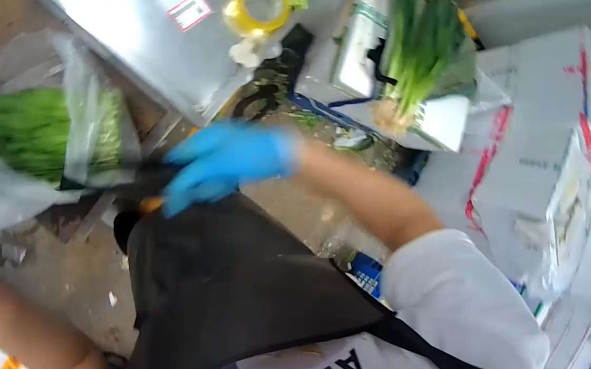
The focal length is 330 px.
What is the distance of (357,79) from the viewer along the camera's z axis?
0.87m

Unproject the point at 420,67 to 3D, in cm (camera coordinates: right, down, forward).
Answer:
(39.8, -34.6, 90.7)

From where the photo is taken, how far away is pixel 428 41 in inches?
35.80

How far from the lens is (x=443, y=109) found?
1041 millimetres

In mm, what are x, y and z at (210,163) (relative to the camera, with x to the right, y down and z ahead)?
(-84, -20, 316)

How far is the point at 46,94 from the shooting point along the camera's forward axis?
0.55 meters

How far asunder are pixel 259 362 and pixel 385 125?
79.4cm

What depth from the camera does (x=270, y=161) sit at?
13.02 inches

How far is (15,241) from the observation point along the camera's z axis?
1065 mm

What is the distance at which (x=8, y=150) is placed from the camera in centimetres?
48.9

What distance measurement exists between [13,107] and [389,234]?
0.80m

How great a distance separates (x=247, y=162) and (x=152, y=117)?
0.54 metres

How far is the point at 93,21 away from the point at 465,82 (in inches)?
46.02

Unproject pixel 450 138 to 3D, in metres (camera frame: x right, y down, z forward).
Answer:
(0.582, -0.151, 1.105)

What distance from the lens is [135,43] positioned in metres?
0.49

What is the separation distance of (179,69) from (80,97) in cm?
20.7

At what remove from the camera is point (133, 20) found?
478 millimetres
